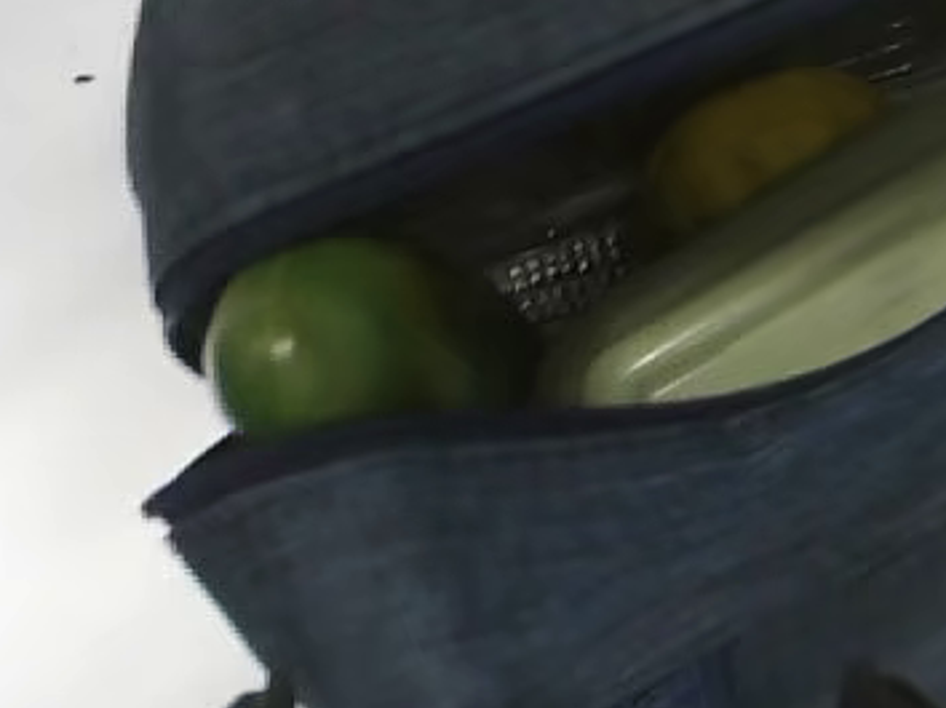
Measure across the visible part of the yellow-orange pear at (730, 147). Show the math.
True size: about 5.8 cm
Endpoints: (651, 197), (849, 75)
Apparent size = sqrt((849 - 651)^2 + (197 - 75)^2) = 233 px
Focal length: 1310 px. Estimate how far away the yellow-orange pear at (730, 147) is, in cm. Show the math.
Depth = focal length * true size / apparent size = 1310 * 5.8 / 233 = 32.6 cm
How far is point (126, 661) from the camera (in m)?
0.34
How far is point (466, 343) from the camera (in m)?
0.22
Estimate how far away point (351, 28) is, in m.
0.20
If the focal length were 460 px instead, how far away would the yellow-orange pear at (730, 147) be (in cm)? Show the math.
Depth = focal length * true size / apparent size = 460 * 5.8 / 233 = 11.5 cm
